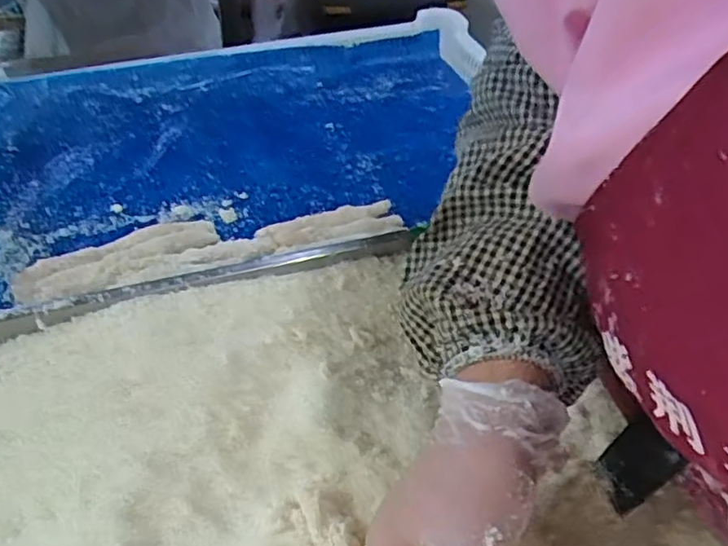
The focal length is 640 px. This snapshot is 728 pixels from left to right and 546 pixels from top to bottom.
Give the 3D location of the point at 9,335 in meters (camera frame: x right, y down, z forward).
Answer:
(-0.242, 0.042, 0.420)

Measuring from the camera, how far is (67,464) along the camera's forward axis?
0.39 m

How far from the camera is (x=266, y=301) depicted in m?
0.46

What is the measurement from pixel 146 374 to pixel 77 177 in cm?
31.1

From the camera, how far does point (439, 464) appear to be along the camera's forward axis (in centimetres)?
27.7

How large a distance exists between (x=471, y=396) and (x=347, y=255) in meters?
0.22

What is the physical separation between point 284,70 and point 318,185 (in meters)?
0.21

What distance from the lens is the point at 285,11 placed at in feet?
8.52

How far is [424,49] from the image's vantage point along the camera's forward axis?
0.85 metres

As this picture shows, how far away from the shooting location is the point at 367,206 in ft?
2.04

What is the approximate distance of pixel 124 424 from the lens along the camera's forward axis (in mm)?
394

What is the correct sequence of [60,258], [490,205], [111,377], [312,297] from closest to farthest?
[490,205] < [111,377] < [312,297] < [60,258]

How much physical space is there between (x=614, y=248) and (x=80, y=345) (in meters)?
0.34

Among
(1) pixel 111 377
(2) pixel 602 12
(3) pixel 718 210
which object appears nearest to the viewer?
(3) pixel 718 210

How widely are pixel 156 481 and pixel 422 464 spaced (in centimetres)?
18.5

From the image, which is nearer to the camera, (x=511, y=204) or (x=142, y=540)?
(x=511, y=204)

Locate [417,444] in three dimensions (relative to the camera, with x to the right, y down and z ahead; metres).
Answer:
(0.034, 0.109, 0.403)

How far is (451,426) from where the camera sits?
0.28m

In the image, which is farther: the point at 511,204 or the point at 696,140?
the point at 511,204

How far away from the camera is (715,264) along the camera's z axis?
201 millimetres

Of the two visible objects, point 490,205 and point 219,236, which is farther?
point 219,236

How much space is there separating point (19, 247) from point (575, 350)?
48.8cm

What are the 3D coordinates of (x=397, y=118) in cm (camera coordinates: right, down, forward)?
(3.8, -18.0, 75.7)
